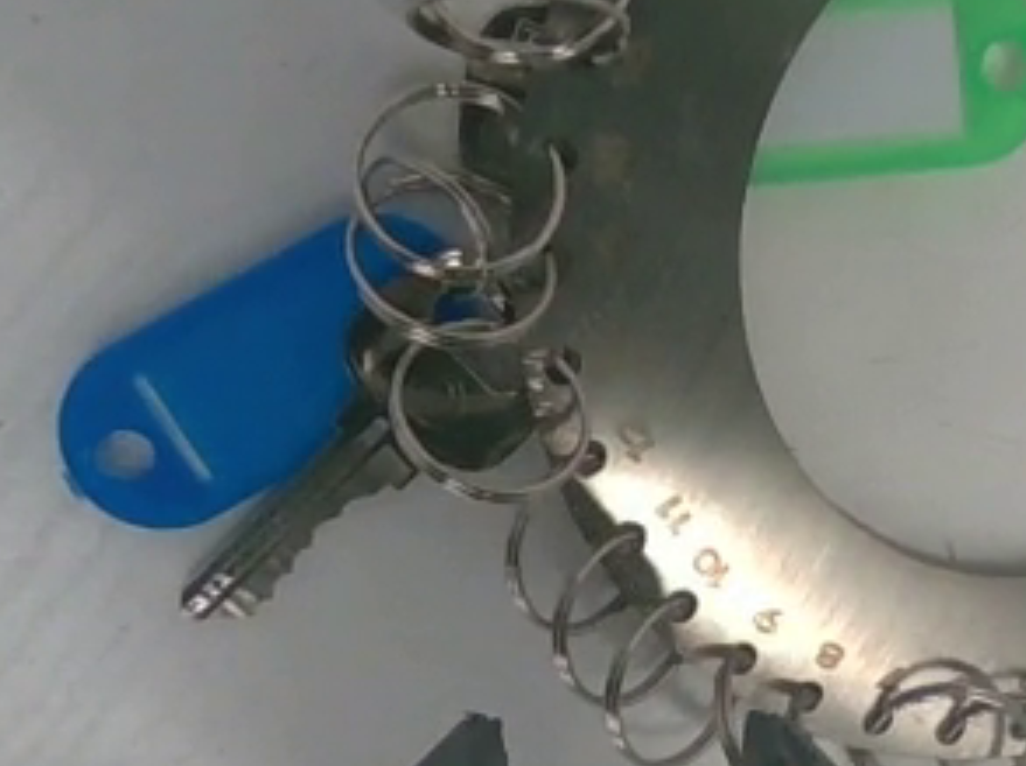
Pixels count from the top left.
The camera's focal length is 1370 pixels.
**Question:** Hey, can you tell me if the blue tag at column 229, row 393 is wider than 40 mm?
**Answer:** Nope

**Question:** Moving the blue tag at column 229, row 393 toward the green tag at column 912, row 78: is that a move to the left or to the right in this view?
**Answer:** Right

**Question:** From the green tag at column 912, row 78, is the blue tag at column 229, row 393 down or up in the frame?
**Answer:** Down

